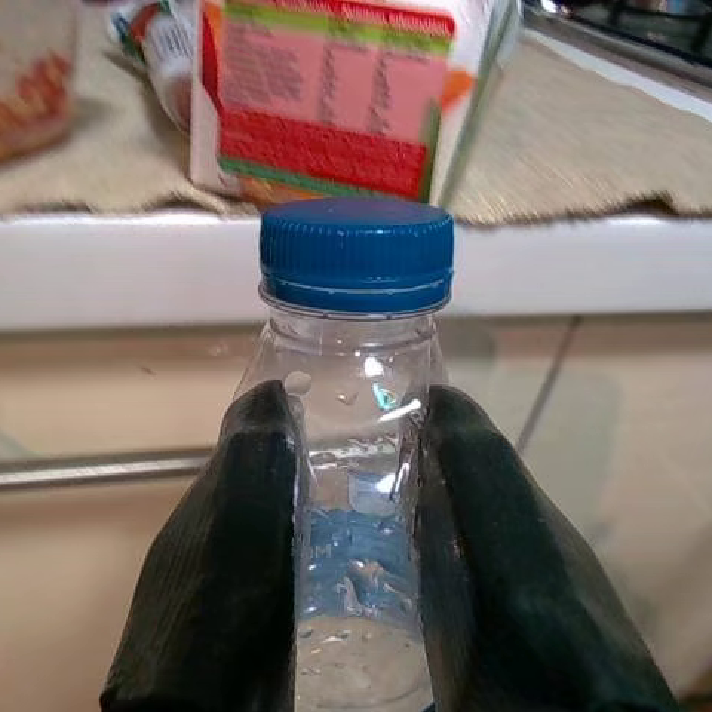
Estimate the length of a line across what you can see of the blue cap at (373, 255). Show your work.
Real size ≈ 2.9 cm
Opposite edges: (261, 255), (453, 255)
Apparent size = 453 - 261 = 192 px
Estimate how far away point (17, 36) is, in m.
0.155
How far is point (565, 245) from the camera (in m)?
0.191
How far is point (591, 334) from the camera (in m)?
0.233
